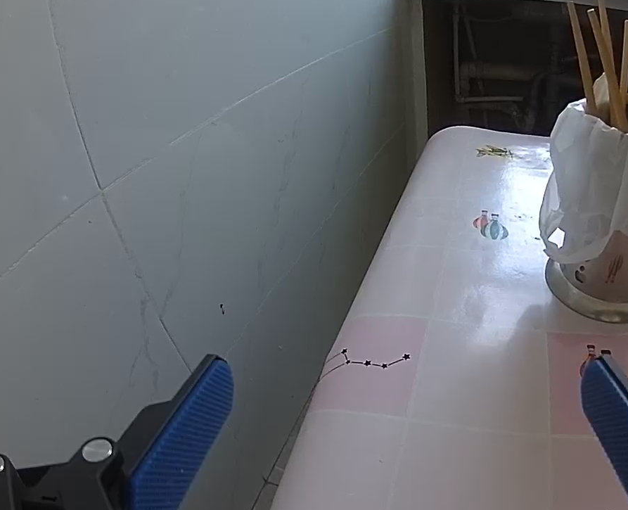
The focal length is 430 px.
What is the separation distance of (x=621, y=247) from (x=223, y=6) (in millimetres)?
523

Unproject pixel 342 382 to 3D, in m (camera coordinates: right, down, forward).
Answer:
(0.019, 0.096, 0.317)

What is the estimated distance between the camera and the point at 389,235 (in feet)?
1.531

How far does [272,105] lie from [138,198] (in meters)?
0.285

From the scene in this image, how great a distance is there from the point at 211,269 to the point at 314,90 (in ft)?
1.247

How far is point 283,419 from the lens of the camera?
77.6 cm

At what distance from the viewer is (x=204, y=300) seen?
0.554 meters

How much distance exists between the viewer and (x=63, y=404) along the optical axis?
0.357 m

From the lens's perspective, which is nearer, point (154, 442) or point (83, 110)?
point (154, 442)

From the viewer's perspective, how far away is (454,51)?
1.500 m

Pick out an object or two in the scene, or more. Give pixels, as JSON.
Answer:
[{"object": "utensil holder", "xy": [609, 255]}]

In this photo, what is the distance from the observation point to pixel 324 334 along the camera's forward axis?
912 mm

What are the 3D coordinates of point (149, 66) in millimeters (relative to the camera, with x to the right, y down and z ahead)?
(-184, -194, 408)

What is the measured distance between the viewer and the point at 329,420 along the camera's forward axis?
292mm

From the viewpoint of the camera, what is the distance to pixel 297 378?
0.814 meters

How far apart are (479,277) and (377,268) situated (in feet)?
0.328

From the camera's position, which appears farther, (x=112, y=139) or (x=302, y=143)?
(x=302, y=143)

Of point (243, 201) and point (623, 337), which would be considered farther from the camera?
point (243, 201)
